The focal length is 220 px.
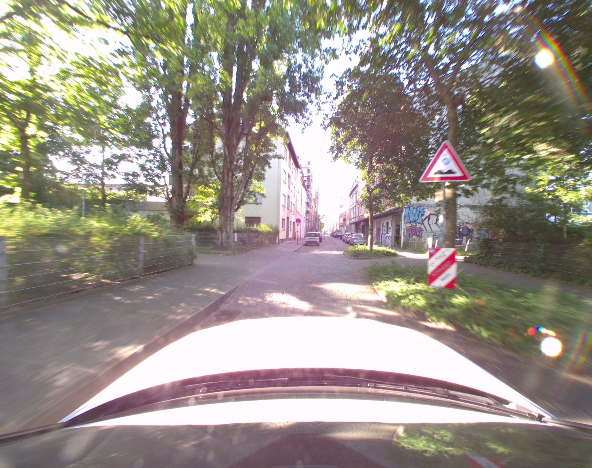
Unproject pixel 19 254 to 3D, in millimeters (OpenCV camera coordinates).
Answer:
(-4616, 356, 3649)

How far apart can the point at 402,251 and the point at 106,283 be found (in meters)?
18.1

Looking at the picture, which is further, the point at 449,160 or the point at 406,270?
the point at 406,270

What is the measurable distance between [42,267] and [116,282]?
54.2 inches

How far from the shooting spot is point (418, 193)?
304 inches

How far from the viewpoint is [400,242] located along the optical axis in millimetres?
20717

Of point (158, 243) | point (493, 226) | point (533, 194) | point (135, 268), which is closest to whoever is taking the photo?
point (135, 268)

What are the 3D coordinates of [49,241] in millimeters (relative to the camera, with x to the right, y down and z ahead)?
(-4577, 159, 4049)

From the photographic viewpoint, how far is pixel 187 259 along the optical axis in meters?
7.96

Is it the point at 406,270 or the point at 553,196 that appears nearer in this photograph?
the point at 406,270

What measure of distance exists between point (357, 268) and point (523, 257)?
7053mm

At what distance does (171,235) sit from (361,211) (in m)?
41.1

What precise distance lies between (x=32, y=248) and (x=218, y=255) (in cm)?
781

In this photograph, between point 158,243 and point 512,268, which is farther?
point 512,268

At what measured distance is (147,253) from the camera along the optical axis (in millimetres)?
6224

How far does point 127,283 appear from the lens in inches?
208

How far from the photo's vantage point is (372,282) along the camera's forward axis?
5.49 m

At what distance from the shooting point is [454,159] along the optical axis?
4.09 metres

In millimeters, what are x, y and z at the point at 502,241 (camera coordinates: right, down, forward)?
(8994, 381, 9836)

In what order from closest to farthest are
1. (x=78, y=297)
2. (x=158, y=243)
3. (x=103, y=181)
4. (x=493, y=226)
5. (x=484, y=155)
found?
(x=484, y=155) < (x=78, y=297) < (x=158, y=243) < (x=493, y=226) < (x=103, y=181)

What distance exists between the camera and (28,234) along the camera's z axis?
3764 millimetres

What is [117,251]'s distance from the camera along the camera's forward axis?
5200 mm

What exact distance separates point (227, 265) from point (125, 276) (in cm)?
332
